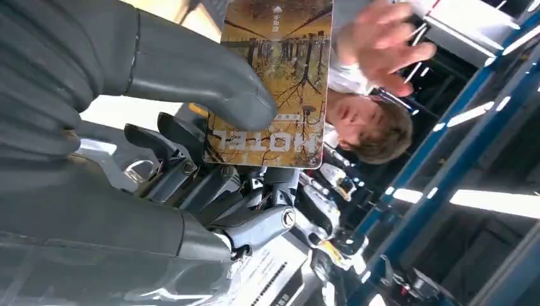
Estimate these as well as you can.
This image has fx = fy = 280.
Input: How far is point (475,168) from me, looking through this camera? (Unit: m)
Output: Approximately 3.541 meters.
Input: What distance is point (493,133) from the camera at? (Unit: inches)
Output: Depth: 143.7 inches.
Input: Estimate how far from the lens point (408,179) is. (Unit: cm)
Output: Approximately 462.2 centimeters.
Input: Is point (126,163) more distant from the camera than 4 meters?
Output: no
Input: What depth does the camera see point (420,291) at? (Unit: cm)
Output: Around 181.6 centimeters.
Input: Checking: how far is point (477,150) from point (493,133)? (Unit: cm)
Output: Roughly 29.8 centimeters in a straight line.
